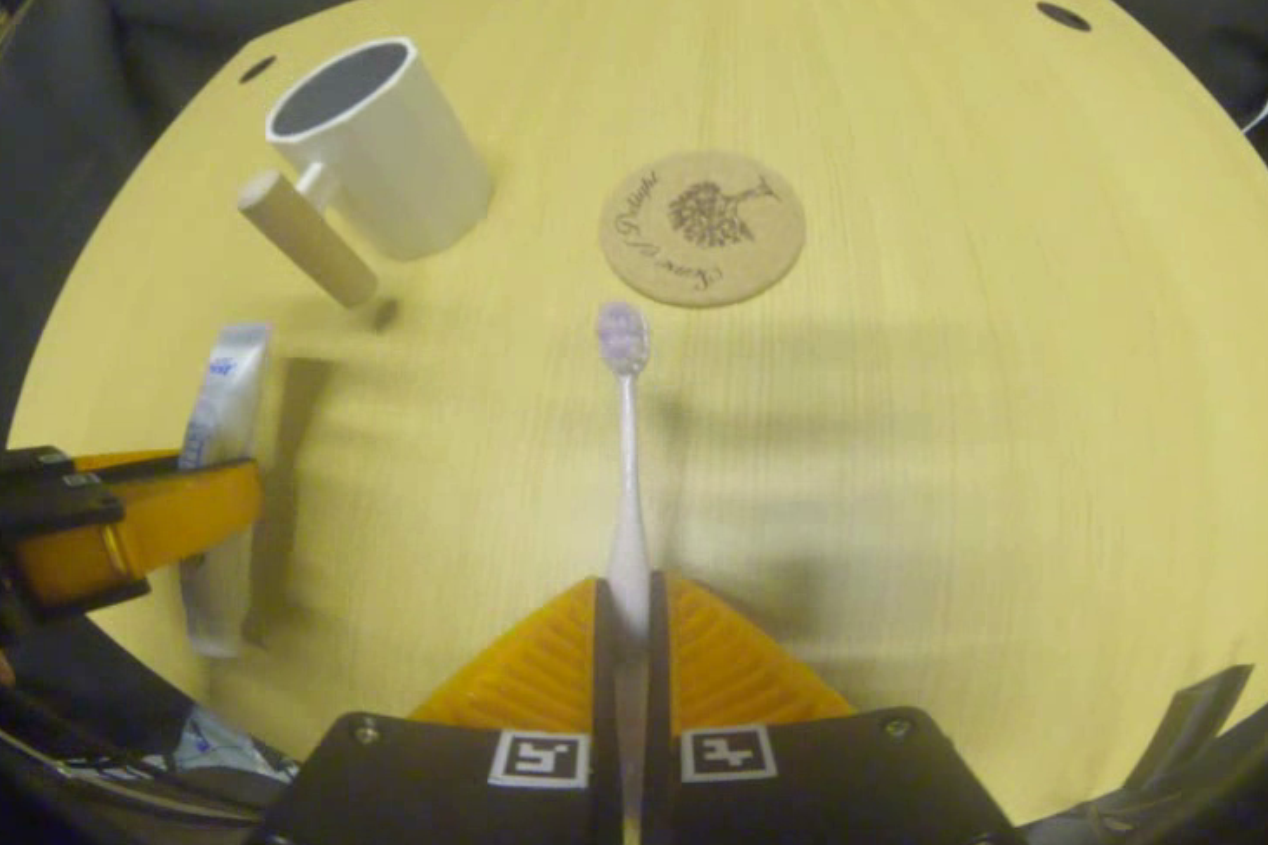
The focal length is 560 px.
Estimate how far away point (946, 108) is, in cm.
25.4
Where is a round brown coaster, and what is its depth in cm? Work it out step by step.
Pixel: (699, 216)
Opposite edges: (601, 229), (803, 229)
Span in pixels = 803 - 601 = 202 px
Actual span ≈ 9.1 cm
Depth = focal length * actual span / span in pixels = 560 * 9.1 / 202 = 25.2 cm
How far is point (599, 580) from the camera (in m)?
0.144
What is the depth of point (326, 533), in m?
0.205
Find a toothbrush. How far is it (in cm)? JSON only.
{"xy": [621, 332], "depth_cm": 16.2}
